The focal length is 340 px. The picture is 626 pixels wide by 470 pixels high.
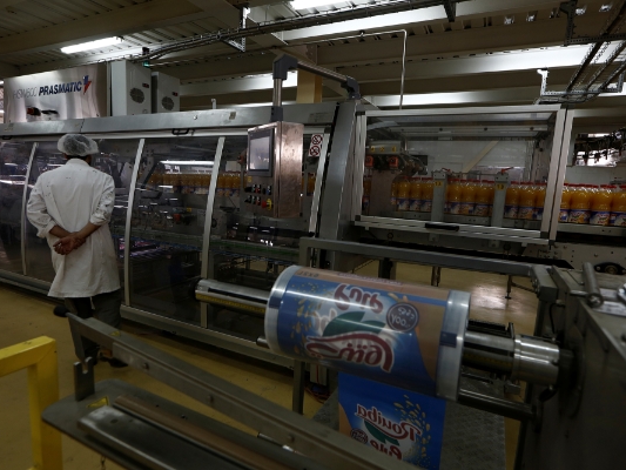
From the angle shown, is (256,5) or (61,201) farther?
(256,5)

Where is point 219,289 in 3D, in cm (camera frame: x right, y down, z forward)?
(-36, 21, 130)

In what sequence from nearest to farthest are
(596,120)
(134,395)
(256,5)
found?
(134,395) < (256,5) < (596,120)

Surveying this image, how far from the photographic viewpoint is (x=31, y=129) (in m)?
3.75

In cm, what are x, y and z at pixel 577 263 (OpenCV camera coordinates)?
(163, 18, 212)

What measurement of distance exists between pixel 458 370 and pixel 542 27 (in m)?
4.78

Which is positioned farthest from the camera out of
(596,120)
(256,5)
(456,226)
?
(596,120)

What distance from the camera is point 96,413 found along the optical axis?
0.91 meters

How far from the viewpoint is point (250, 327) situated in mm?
3097

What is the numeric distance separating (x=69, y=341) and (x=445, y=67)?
5794 millimetres

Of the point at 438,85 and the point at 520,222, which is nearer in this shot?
the point at 520,222

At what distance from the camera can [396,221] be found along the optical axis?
2380 mm

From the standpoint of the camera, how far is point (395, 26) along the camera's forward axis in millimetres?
3695

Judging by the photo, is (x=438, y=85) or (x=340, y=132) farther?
(x=438, y=85)

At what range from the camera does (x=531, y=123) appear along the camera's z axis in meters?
2.19

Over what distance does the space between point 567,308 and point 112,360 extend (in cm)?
296

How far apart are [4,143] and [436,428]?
18.5 ft

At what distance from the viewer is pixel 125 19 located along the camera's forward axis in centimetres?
414

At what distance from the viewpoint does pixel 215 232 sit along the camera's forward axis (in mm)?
2863

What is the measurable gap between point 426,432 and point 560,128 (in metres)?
1.76

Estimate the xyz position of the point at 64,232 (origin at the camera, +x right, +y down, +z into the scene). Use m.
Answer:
(-1.83, -0.02, 2.47)

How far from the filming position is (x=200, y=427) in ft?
2.80

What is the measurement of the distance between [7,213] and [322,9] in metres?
4.73
